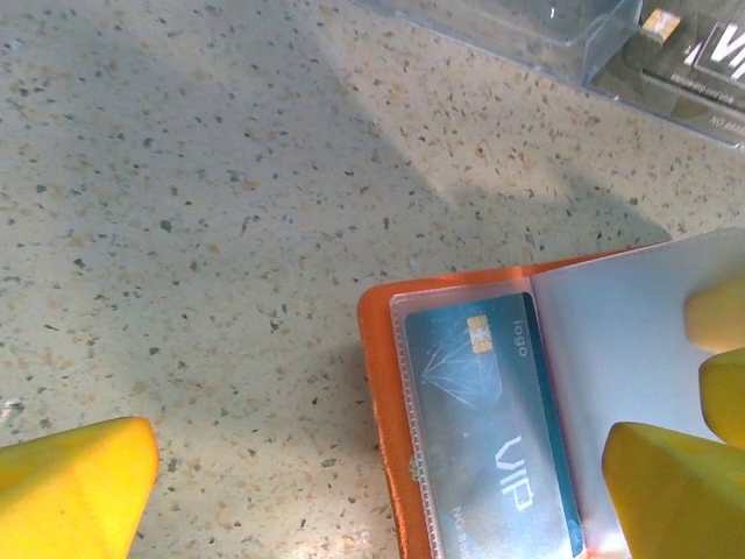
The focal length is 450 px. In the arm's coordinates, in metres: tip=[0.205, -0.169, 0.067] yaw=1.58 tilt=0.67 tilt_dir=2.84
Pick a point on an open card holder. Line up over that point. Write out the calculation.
Open card holder: at (378, 351)
Going straight down, the gripper lands at: (337, 411)
Error right in the picture ≈ 0.006 m
Error up in the picture ≈ 0.019 m
Picture right, in the arm's axes = (cos(yaw), sin(yaw)) = (cos(1.58), sin(1.58)) = (-0.009, 1.000)
Picture up, in the arm's axes = (-sin(yaw), cos(yaw)) = (-1.000, -0.009)
Move = error right · picture right + error up · picture up = 0.006 · (-0.009, 1.000) + 0.019 · (-1.000, -0.009) = (-0.019, 0.006) m
Target = tip + move = (0.205, -0.169) + (-0.019, 0.006) = (0.186, -0.163) m
Length of the move = √((-0.019)² + 0.006²) = 0.01992 m
Lined up before the move (within 0.02 m)? 0.01992 < 0.02, so yes
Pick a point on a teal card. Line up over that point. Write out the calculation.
Teal card: at (489, 437)
Going straight down, the gripper lands at: (337, 411)
Error right in the picture ≈ 0.040 m
Error up in the picture ≈ -0.005 m
Picture right, in the arm's axes = (cos(yaw), sin(yaw)) = (cos(1.58), sin(1.58)) = (-0.009, 1.000)
Picture up, in the arm's axes = (-sin(yaw), cos(yaw)) = (-1.000, -0.009)
Move = error right · picture right + error up · picture up = 0.040 · (-0.009, 1.000) + (-0.005) · (-1.000, -0.009) = (0.005, 0.040) m
Target = tip + move = (0.205, -0.169) + (0.005, 0.040) = (0.210, -0.129) m
Length of the move = √(0.005² + 0.040²) = 0.040 m
Lined up before the move (within 0.02 m)? 0.040 ≥ 0.02, so no
